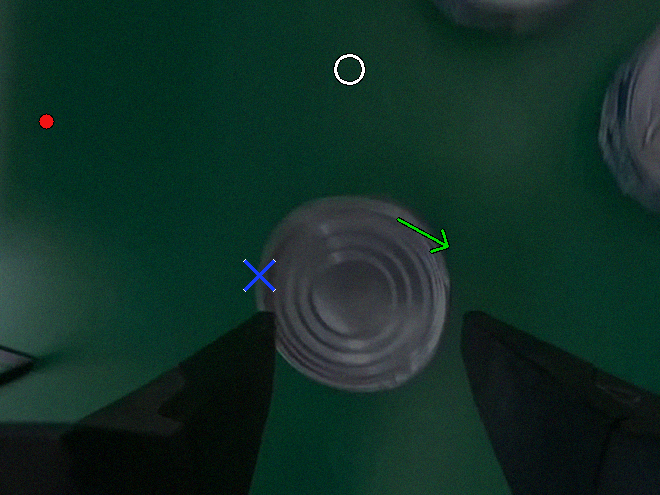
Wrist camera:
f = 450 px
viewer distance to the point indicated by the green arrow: 20.8 centimetres
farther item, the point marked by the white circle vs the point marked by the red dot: the point marked by the red dot
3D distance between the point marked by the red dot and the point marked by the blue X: 14.7 centimetres
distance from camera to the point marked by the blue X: 22.8 centimetres
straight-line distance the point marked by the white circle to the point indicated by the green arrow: 9.4 centimetres
